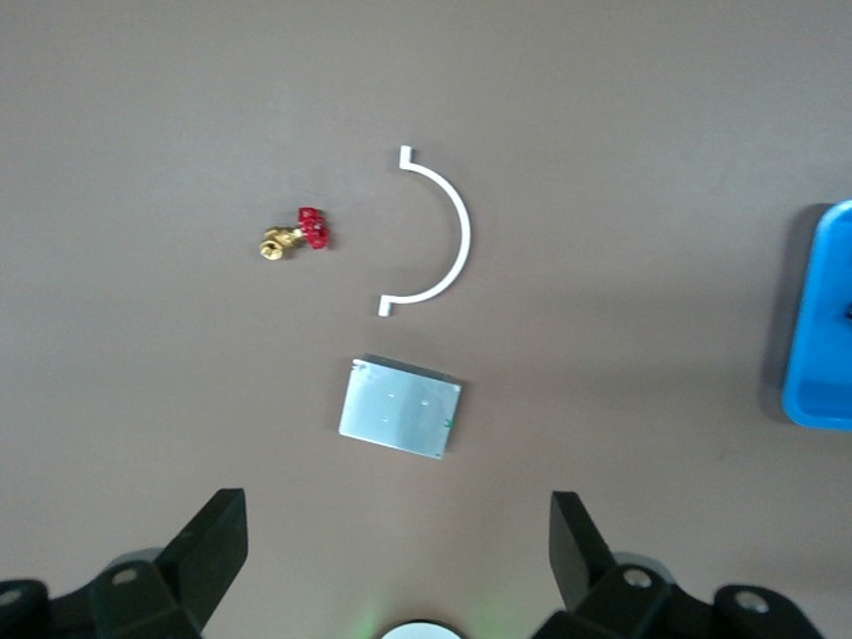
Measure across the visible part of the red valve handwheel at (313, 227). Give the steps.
True size ≈ 4.7 cm
Edges: (307, 208), (321, 248)
Size in the image = √((321 - 307)² + (248 - 208)²) = 42 px
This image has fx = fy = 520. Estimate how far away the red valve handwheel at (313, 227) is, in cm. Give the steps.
Distance from the camera = focal length · true size / size in the image = 520 · 4.7 / 42 = 58.2 cm
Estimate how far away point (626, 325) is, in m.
0.62
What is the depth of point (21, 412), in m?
0.69
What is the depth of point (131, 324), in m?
0.66
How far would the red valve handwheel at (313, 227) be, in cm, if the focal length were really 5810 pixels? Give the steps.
Distance from the camera = focal length · true size / size in the image = 5810 · 4.7 / 42 = 650.2 cm
